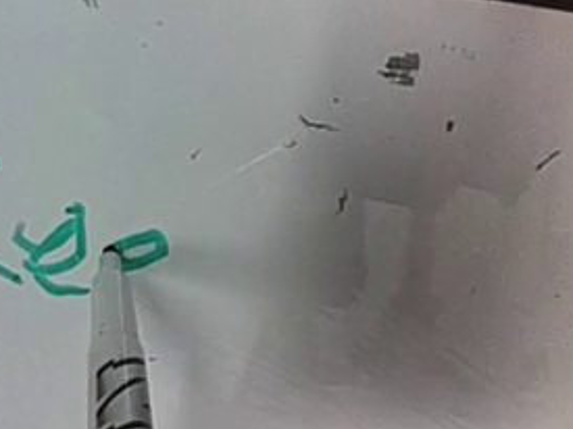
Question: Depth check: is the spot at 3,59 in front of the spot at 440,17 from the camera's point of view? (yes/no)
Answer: No.

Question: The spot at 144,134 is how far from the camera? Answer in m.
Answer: Around 0.133 meters.

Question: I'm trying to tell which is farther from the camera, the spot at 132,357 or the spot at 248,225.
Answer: Farther: the spot at 248,225

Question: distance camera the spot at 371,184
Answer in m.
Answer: It's 0.128 meters away.

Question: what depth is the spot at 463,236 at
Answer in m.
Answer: It's roughly 0.129 meters from the lens.

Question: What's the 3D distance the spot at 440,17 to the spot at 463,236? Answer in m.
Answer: 0.040 meters or so.

